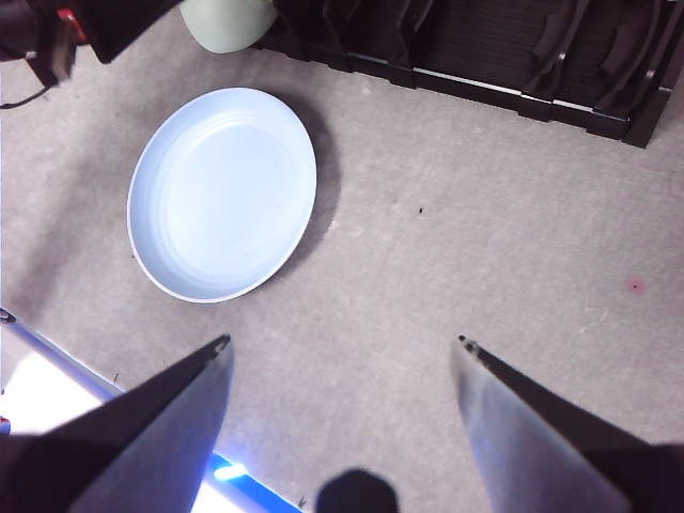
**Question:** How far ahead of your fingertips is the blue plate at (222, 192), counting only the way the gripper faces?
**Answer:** approx. 0.337 meters

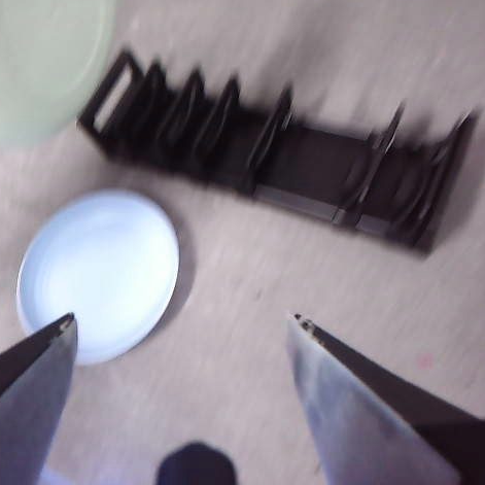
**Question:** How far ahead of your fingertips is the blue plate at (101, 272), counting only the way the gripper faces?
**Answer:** approx. 0.380 meters

